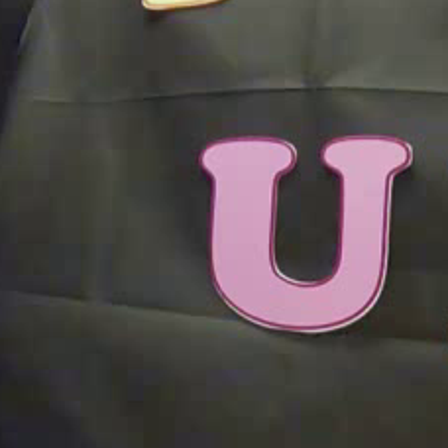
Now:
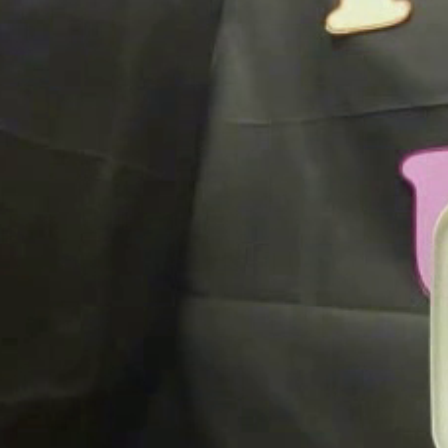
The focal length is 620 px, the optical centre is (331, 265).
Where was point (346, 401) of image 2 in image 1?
[134, 408]
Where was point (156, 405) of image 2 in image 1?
out of view
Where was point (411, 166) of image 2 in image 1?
[212, 155]
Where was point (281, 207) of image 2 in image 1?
[71, 195]
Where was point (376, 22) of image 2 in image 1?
out of view
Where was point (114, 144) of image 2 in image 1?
out of view
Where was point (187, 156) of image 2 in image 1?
out of view
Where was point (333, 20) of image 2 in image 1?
out of view
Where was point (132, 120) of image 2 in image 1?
out of view
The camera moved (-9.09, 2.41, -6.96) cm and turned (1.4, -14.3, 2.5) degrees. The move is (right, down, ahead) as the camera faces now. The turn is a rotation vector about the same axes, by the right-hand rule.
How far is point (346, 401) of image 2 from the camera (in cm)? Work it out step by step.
In image 1: (134, 408)
Lens distortion: too large to triangulate
Depth by eye ~ 99.7 cm
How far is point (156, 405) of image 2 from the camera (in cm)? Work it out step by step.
In image 1: out of view, so can't triangulate
Depth by eye ~ 100.3 cm
